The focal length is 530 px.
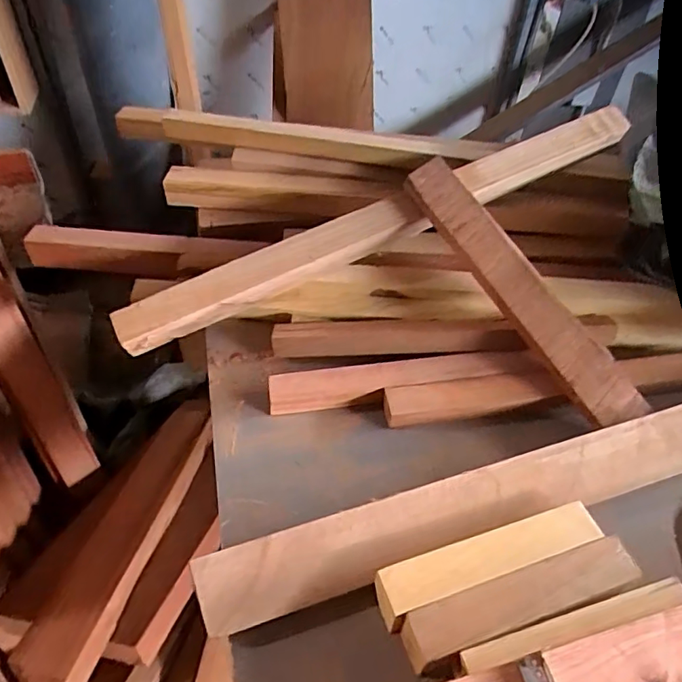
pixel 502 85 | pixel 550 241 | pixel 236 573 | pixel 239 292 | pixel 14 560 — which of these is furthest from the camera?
pixel 502 85

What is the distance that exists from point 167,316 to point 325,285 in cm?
21.9

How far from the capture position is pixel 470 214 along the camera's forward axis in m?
0.71

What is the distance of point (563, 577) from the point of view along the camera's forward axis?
48.1cm

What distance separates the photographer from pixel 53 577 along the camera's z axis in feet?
3.15

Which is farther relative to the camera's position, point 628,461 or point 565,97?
point 565,97

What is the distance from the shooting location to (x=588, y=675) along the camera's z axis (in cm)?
39.4

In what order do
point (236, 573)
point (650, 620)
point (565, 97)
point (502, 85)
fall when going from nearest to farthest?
point (650, 620), point (236, 573), point (565, 97), point (502, 85)

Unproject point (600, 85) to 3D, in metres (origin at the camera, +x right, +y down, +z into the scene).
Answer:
(0.878, -0.864, 1.791)

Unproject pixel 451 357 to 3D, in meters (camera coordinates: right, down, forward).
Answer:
(0.143, 0.021, 0.683)

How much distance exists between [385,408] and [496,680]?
0.30 m

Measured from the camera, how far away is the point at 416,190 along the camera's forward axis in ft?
2.36

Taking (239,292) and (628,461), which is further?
(239,292)

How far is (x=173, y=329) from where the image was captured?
0.68m

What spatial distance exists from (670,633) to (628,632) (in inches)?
1.32

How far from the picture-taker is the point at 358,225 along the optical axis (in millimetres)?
718

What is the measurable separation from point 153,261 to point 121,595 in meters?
0.52

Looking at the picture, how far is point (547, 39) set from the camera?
6.245 ft

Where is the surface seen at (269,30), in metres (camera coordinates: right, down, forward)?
(-0.214, -0.930, 1.583)

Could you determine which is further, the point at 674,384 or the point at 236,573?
the point at 674,384

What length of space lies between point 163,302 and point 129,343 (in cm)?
6.9

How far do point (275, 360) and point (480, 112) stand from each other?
170.1cm

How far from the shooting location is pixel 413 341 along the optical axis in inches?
27.51
